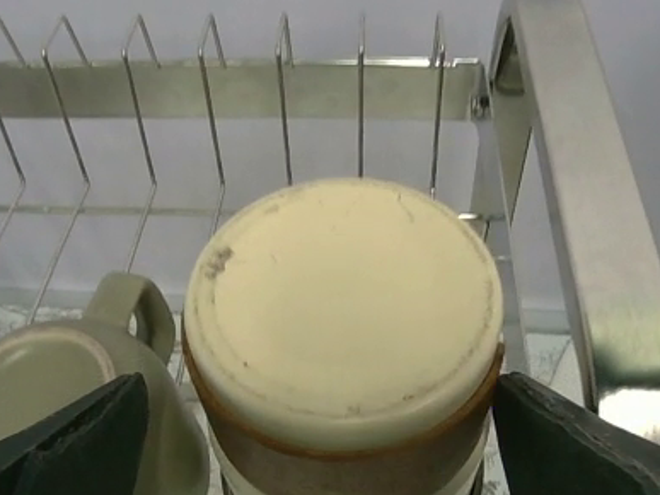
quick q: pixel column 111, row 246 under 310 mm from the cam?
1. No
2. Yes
1.
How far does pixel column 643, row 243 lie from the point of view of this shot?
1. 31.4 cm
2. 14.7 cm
2.
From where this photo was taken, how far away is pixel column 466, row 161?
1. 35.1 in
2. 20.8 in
2.
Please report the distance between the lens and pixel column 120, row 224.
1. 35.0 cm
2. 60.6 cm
2.
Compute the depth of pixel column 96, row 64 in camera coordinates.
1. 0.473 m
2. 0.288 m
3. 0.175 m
2.
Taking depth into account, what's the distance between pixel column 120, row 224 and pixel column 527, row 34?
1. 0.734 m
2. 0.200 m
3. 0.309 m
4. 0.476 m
4.
